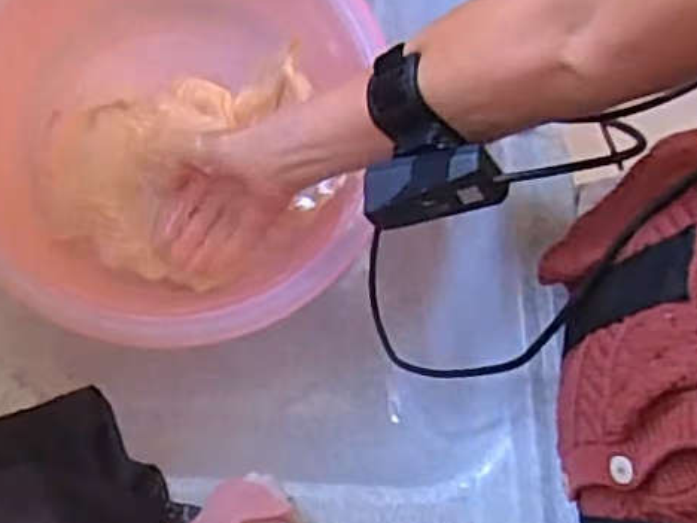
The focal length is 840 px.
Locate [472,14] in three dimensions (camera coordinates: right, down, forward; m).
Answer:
(0.060, -0.123, 0.422)

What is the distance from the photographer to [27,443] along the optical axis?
1.719 ft

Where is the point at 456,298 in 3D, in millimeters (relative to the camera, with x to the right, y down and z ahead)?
(73, 24, 636)

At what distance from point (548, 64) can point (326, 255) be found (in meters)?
0.249

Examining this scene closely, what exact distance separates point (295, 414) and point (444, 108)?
1.051 feet

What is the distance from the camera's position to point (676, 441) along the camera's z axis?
1.252ft

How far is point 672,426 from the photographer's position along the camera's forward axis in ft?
1.260

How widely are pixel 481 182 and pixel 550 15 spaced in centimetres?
8.8

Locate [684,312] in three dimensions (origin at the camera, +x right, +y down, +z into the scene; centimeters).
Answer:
(14.0, 1.9, 40.0)

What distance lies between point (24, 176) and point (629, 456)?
0.481 metres

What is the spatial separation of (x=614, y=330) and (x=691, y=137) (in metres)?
0.129

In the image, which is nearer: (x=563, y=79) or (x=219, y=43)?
(x=563, y=79)

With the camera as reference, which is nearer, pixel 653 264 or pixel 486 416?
pixel 653 264

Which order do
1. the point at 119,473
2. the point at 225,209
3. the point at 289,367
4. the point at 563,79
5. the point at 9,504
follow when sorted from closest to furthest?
the point at 563,79 < the point at 9,504 < the point at 119,473 < the point at 225,209 < the point at 289,367

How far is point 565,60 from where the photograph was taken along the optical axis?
0.396m

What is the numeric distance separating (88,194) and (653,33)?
0.421m

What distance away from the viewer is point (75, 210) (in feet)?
2.085

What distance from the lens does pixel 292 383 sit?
0.691 metres

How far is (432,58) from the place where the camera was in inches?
17.23

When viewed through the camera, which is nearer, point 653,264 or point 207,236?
point 653,264

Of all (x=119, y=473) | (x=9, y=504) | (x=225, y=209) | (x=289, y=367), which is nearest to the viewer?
(x=9, y=504)

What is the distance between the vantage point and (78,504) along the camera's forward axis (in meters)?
0.504

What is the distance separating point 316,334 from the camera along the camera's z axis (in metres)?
0.706
